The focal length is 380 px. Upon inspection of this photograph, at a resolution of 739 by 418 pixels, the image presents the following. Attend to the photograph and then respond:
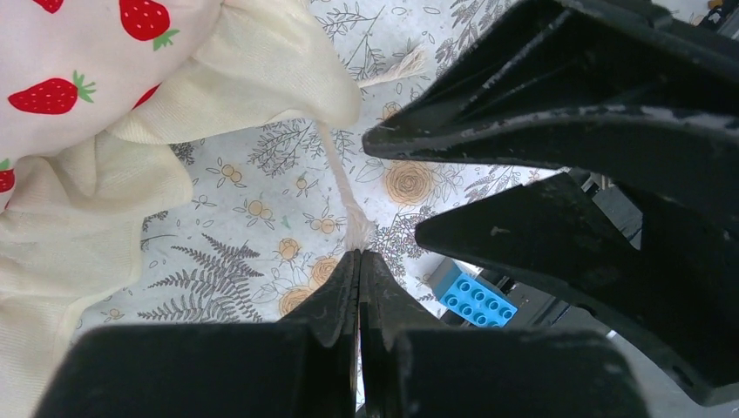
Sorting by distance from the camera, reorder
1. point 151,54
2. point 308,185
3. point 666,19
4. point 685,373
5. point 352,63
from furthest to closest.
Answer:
point 308,185 → point 352,63 → point 151,54 → point 685,373 → point 666,19

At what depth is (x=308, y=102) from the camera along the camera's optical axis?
0.637 feet

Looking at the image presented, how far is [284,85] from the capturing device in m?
0.180

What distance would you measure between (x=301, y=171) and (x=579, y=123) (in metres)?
0.242

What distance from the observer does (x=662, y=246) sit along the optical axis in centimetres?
12.4

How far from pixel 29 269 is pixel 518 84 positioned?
220 mm

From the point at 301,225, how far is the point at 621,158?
261mm

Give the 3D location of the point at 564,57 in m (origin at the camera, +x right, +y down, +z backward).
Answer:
(0.058, -0.046, -0.111)

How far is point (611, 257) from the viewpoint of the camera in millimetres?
137

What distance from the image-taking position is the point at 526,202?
168 millimetres

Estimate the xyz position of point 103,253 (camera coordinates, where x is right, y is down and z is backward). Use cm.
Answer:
(-13.9, 2.1, -19.2)

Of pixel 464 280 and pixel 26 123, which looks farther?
pixel 464 280

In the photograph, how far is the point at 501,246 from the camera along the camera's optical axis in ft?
0.519

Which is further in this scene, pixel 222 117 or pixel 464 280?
pixel 464 280

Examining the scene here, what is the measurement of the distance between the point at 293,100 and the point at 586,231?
0.148 meters

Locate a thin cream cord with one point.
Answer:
(342, 178)

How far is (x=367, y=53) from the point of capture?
28.2 cm

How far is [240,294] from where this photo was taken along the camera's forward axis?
0.328 meters
